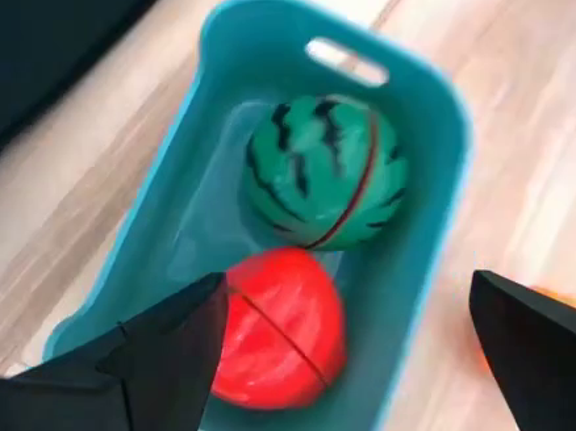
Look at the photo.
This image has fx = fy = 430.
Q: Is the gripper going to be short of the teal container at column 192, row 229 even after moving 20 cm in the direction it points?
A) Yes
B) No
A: B)
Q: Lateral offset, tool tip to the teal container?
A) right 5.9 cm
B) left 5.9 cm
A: B)
